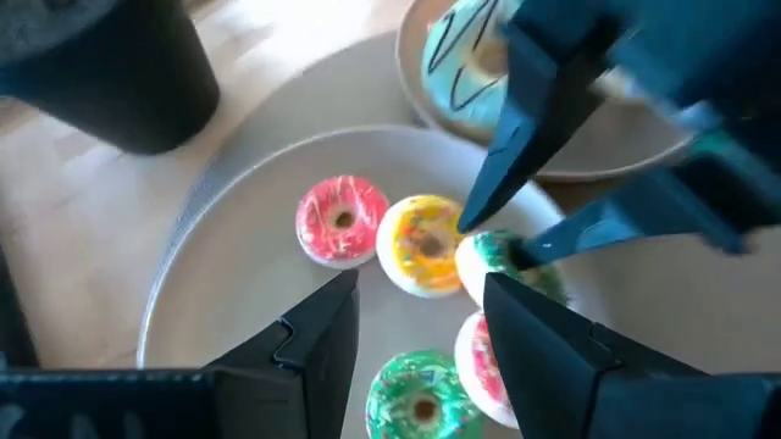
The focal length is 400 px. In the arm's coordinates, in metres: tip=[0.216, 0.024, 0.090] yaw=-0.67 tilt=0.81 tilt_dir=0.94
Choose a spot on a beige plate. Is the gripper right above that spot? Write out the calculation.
Beige plate: at (625, 139)
Spot straight below the gripper: (423, 345)
Error right in the image ≈ 0.117 m
Error up in the image ≈ 0.110 m
Image right, in the arm's axes = (cos(yaw), sin(yaw)) = (cos(-0.67), sin(-0.67)) = (0.784, -0.621)
Image up, in the arm's axes = (-sin(yaw), cos(yaw)) = (0.621, 0.784)
Move = error right · image right + error up · image up = 0.117 · (0.784, -0.621) + 0.110 · (0.621, 0.784) = (0.160, 0.014) m
Goal = tip + move = (0.216, 0.024) + (0.160, 0.014) = (0.376, 0.038) m
Length of the move = √(0.160² + 0.014²) = 0.161 m
Lined up (within 0.02 m)? 0.161 ≥ 0.02, so no
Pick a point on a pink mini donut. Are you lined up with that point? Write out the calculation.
Pink mini donut: at (343, 206)
Spot straight below the gripper: (423, 345)
Error right in the image ≈ -0.040 m
Error up in the image ≈ 0.069 m
Image right, in the arm's axes = (cos(yaw), sin(yaw)) = (cos(-0.67), sin(-0.67)) = (0.784, -0.621)
Image up, in the arm's axes = (-sin(yaw), cos(yaw)) = (0.621, 0.784)
Move = error right · image right + error up · image up = -0.040 · (0.784, -0.621) + 0.069 · (0.621, 0.784) = (0.011, 0.079) m
Goal = tip + move = (0.216, 0.024) + (0.011, 0.079) = (0.227, 0.103) m
Length of the move = √(0.011² + 0.079²) = 0.080 m
Lined up (within 0.02 m)? 0.080 ≥ 0.02, so no
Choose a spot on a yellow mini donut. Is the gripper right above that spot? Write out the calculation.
Yellow mini donut: at (419, 237)
Spot straight below the gripper: (423, 345)
Error right in the image ≈ -0.001 m
Error up in the image ≈ 0.046 m
Image right, in the arm's axes = (cos(yaw), sin(yaw)) = (cos(-0.67), sin(-0.67)) = (0.784, -0.621)
Image up, in the arm's axes = (-sin(yaw), cos(yaw)) = (0.621, 0.784)
Move = error right · image right + error up · image up = -0.001 · (0.784, -0.621) + 0.046 · (0.621, 0.784) = (0.028, 0.037) m
Goal = tip + move = (0.216, 0.024) + (0.028, 0.037) = (0.244, 0.061) m
Length of the move = √(0.028² + 0.037²) = 0.046 m
Lined up (within 0.02 m)? 0.046 ≥ 0.02, so no
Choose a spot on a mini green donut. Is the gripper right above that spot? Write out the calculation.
Mini green donut: at (421, 407)
Spot straight below the gripper: (423, 345)
Error right in the image ≈ -0.001 m
Error up in the image ≈ -0.028 m
Image right, in the arm's axes = (cos(yaw), sin(yaw)) = (cos(-0.67), sin(-0.67)) = (0.784, -0.621)
Image up, in the arm's axes = (-sin(yaw), cos(yaw)) = (0.621, 0.784)
Move = error right · image right + error up · image up = -0.001 · (0.784, -0.621) + (-0.028) · (0.621, 0.784) = (-0.018, -0.021) m
Goal = tip + move = (0.216, 0.024) + (-0.018, -0.021) = (0.198, 0.003) m
Length of the move = √((-0.018)² + (-0.021)²) = 0.028 m
Lined up (within 0.02 m)? 0.028 ≥ 0.02, so no
